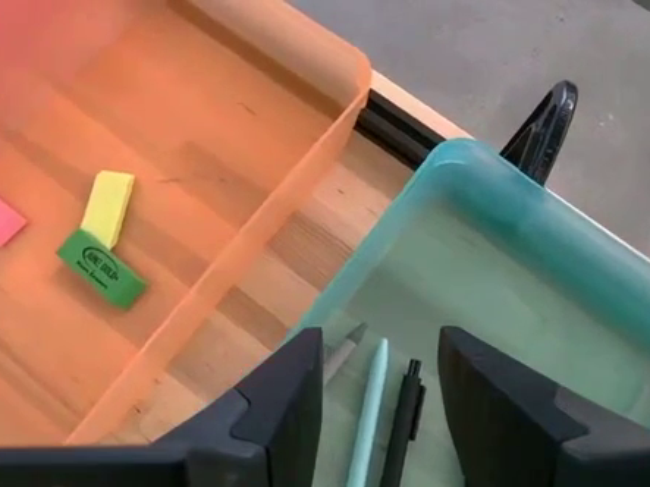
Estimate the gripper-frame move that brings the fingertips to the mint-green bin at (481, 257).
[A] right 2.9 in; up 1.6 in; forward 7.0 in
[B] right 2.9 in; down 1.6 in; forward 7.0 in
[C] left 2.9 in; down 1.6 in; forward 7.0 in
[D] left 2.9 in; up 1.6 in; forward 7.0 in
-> [B]
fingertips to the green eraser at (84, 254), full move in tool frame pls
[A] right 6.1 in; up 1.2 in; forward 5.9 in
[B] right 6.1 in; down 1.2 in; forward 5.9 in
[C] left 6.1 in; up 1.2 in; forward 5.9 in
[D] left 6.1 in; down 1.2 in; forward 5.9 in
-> [D]
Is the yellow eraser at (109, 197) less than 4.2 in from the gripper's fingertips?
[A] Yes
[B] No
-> [B]
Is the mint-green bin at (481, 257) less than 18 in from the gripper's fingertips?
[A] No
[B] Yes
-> [B]
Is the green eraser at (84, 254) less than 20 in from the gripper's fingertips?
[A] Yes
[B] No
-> [A]
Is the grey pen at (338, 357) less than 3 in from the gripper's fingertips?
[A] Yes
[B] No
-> [B]
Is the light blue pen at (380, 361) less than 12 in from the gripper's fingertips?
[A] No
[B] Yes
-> [B]
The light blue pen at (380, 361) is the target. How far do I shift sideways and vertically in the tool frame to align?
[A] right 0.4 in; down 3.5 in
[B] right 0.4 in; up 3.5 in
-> [A]
